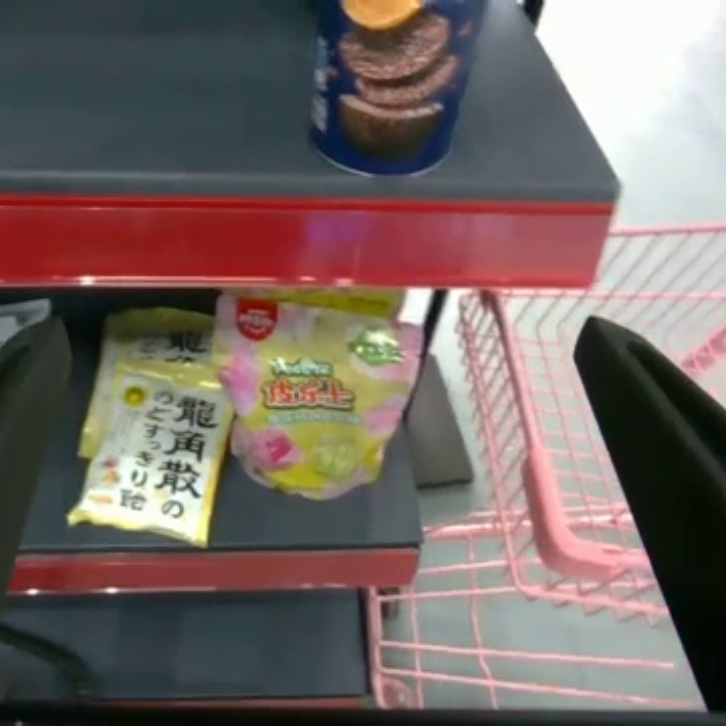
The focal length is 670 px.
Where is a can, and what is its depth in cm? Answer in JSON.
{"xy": [394, 43], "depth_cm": 24.3}
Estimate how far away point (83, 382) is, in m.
0.719
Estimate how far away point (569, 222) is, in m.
0.296
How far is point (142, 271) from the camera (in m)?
0.296
